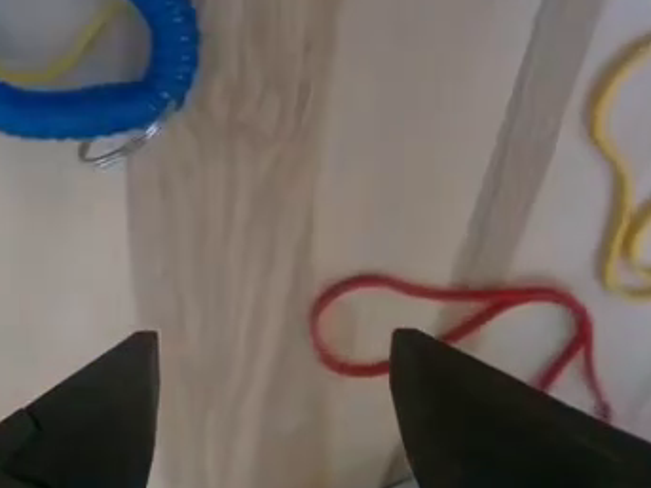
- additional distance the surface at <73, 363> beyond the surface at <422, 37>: 2.8 centimeters
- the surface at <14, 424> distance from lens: 6.5 centimeters
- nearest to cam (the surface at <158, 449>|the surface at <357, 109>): the surface at <357, 109>
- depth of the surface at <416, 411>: 9.8 centimeters
